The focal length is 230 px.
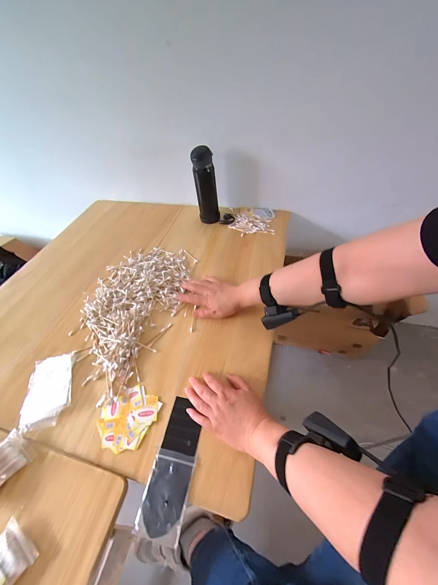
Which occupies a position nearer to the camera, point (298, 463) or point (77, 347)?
point (298, 463)

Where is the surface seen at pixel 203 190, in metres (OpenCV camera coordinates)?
(-0.048, -0.314, 0.717)

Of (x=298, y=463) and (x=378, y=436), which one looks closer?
(x=298, y=463)

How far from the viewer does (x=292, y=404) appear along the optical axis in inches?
35.88

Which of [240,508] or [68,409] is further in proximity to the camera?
[68,409]

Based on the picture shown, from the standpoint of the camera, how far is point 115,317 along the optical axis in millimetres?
543

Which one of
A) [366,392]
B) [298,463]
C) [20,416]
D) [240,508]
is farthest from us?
[366,392]

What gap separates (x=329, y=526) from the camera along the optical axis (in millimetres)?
210

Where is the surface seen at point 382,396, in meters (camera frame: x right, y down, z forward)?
(0.603, 0.384, 0.856)

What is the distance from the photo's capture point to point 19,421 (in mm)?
429

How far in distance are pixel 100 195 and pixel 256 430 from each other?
47.47 inches

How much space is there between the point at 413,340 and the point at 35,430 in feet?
4.412

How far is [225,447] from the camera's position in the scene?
37.8cm

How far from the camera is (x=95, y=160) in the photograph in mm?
928

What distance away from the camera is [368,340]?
92.6 cm

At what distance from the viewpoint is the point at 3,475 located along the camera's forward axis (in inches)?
14.32

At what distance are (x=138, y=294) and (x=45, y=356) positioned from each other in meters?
0.240

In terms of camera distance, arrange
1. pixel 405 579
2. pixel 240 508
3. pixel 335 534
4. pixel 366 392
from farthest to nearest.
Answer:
pixel 366 392 → pixel 240 508 → pixel 335 534 → pixel 405 579

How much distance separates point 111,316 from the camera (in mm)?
552

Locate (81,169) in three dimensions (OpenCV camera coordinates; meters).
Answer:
(-0.584, -0.523, 0.990)

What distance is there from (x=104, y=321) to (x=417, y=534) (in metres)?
0.566

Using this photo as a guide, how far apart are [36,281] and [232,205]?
696 millimetres

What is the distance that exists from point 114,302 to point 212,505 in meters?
0.448
